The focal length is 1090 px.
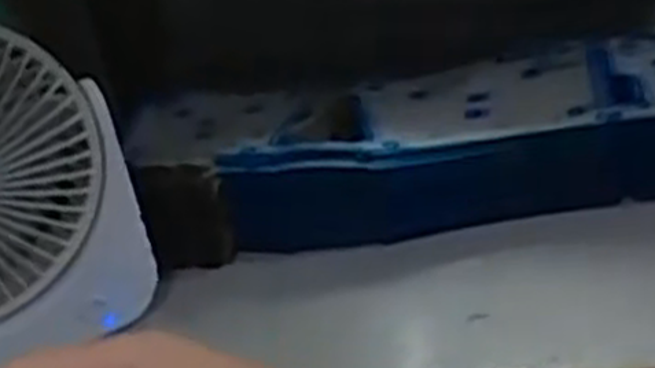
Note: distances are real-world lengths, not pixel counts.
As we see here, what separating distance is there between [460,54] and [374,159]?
0.196m

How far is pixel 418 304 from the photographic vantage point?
0.616 meters

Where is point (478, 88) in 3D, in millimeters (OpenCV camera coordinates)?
(99, -63, 717)

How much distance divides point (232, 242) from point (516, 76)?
0.720 feet

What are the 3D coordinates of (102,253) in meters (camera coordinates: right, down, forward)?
(-0.125, 0.038, 0.598)

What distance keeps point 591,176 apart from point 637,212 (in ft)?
0.118

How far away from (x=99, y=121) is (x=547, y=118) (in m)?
0.271

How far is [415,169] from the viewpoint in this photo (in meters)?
0.666

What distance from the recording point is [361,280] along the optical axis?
25.49 inches

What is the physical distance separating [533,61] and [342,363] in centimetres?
26.8

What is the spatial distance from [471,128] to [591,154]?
0.074 m

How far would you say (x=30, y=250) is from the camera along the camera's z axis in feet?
1.900

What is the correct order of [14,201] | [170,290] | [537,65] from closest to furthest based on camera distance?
[14,201] < [170,290] < [537,65]

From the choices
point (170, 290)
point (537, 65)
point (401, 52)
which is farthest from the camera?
point (401, 52)

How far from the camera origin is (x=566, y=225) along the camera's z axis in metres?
0.656

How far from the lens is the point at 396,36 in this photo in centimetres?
79.5

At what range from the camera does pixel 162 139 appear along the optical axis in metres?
0.740

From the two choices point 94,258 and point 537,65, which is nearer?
point 94,258

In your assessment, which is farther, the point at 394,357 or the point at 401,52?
the point at 401,52

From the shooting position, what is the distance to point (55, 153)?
579 mm

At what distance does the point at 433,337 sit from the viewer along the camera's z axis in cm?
59.1

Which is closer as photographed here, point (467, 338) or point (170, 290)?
point (467, 338)

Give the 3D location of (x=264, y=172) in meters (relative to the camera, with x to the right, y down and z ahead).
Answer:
(-0.039, -0.007, 0.666)
